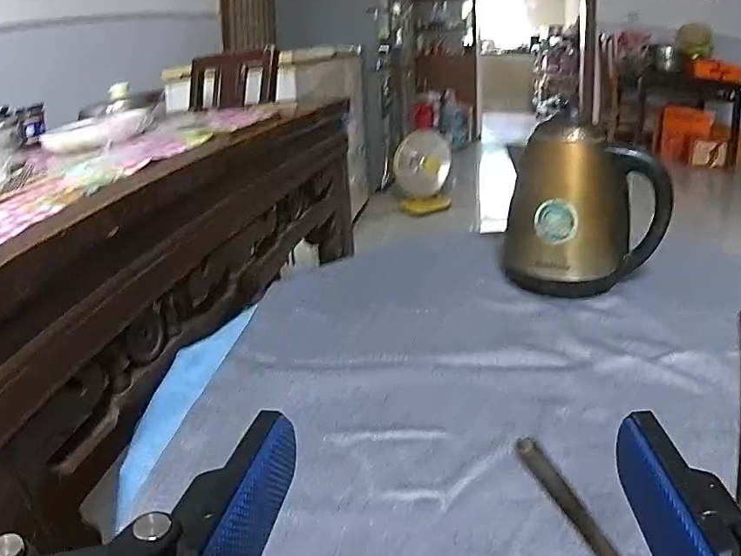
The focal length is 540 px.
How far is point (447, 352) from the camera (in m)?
0.553
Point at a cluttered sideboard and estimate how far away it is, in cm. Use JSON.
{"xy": [44, 239], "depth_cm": 31.5}
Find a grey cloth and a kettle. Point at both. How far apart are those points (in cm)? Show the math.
Grey cloth: at (417, 362), depth ≈ 53.9 cm
Kettle: at (580, 213), depth ≈ 62.5 cm
Offset in the image plane ≈ 24.9 cm
Depth offset = 62.5 − 53.9 = 8.6 cm
Straight-line distance = √(offset in the image plane² + depth offset²) = √(24.9² + 8.6²) = 26.3 cm
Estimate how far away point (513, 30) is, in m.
4.539
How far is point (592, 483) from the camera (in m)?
0.383
